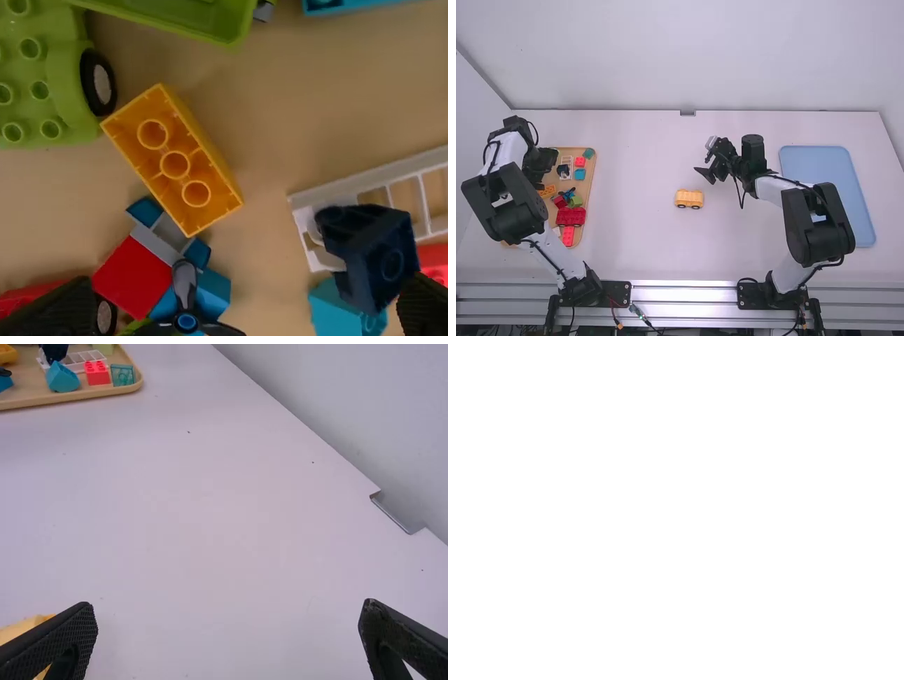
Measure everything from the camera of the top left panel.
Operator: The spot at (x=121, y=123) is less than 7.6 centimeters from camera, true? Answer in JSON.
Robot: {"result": false}
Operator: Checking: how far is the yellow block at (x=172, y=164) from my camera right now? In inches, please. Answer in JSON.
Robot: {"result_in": 6.0}
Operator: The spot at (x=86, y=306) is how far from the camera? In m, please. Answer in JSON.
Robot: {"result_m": 0.092}
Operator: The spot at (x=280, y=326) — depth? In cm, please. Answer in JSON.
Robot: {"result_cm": 19.8}
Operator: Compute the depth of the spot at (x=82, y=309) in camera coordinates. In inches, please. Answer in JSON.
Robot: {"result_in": 3.5}
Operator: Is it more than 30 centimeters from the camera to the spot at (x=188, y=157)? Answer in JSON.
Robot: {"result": false}
